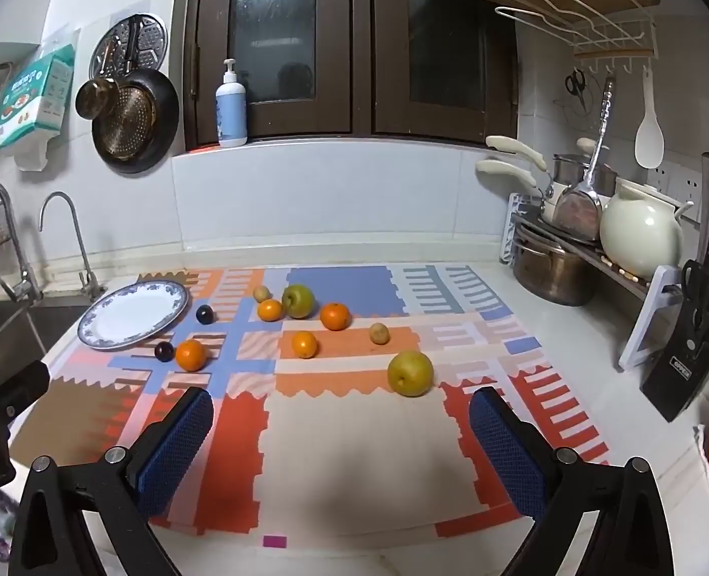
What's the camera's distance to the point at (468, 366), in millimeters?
about 357 millimeters
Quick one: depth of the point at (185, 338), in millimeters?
about 389 millimeters
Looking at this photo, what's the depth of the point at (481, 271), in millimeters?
about 613 millimeters
